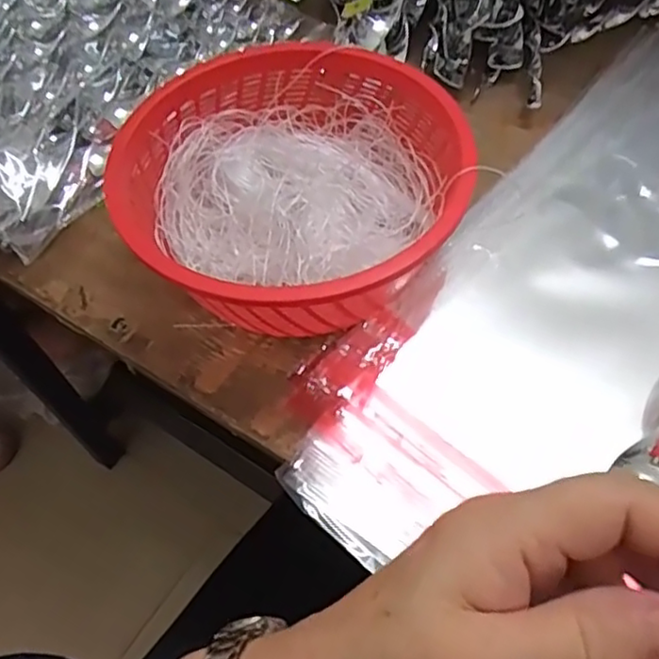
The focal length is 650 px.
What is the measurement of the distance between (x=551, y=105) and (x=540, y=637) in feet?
1.244

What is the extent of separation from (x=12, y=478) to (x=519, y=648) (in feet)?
3.698

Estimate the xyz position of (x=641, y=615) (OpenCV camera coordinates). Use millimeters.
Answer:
(80, 74, 166)

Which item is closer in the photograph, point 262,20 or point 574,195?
point 574,195

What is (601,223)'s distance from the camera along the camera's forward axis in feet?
1.234

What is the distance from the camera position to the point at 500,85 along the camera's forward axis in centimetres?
46.0

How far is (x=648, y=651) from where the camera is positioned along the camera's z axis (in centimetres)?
16.4

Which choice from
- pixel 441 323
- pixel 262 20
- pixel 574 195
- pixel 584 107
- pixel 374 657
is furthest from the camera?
pixel 262 20

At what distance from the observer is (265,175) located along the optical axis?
36.6 centimetres

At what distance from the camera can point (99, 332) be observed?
364 mm

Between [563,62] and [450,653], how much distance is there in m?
0.430

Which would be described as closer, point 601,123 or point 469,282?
point 469,282

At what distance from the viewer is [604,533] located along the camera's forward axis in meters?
0.177

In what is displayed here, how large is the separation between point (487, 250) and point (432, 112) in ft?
0.271

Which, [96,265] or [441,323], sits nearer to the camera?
[441,323]

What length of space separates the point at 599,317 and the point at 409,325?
0.106 metres

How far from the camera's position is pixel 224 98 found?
385mm

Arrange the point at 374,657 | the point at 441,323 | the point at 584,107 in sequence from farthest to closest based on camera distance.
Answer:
the point at 584,107
the point at 441,323
the point at 374,657

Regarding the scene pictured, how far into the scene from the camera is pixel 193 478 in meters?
1.307

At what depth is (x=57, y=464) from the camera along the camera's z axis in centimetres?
115.4

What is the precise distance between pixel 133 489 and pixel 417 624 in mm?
1178

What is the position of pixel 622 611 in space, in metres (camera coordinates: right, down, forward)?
(0.076, 0.073, 0.168)

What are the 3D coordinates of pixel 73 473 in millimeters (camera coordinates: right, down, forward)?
(-466, 262, 1181)
